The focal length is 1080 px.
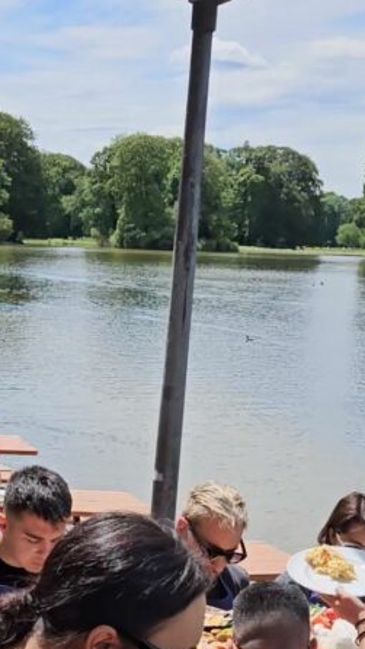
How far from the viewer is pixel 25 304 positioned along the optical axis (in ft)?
126

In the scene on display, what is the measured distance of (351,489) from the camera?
13432 mm

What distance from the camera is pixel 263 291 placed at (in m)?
55.3

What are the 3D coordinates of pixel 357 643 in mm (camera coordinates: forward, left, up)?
(4091, -675, -1223)

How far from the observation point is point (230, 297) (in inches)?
1908

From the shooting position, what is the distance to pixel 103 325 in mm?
32796

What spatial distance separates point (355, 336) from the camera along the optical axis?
34754 millimetres

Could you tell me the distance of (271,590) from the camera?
8.97 ft

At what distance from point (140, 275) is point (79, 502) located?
54744 mm

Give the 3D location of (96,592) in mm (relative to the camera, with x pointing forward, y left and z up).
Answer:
(1470, 118, -372)

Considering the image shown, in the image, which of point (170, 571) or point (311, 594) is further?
point (311, 594)

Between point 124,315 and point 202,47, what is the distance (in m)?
32.5

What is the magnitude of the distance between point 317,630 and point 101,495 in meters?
3.08

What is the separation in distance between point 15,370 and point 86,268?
43.9 metres

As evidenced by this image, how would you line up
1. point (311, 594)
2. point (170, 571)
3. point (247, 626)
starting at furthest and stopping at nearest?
point (311, 594) > point (247, 626) > point (170, 571)

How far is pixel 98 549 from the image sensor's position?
1.50m

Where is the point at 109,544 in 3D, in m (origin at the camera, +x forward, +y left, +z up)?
(1.50, 0.10, -0.31)

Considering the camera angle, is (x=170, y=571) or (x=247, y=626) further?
(x=247, y=626)

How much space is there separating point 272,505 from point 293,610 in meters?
9.50

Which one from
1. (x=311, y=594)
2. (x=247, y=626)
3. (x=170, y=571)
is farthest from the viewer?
(x=311, y=594)

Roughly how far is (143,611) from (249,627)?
4.02ft

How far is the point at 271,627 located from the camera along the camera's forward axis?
2592mm
